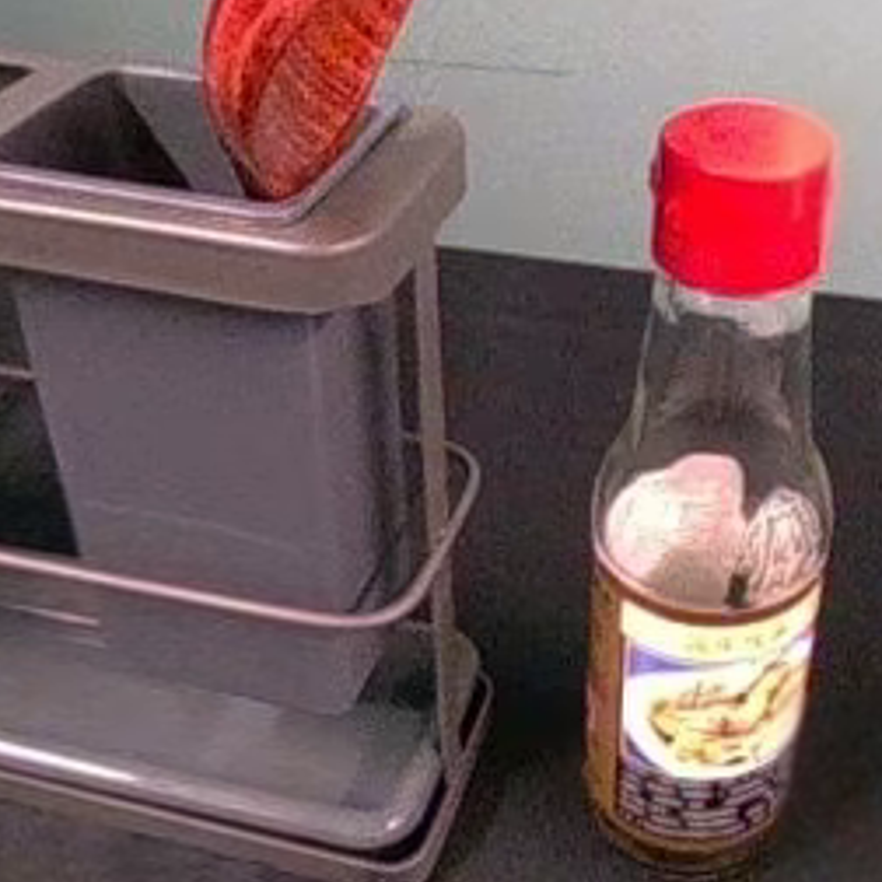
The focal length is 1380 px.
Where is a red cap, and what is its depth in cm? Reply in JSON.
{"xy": [743, 166], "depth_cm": 21.4}
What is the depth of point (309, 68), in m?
0.197
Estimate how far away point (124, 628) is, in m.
0.287
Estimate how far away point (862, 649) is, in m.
0.373
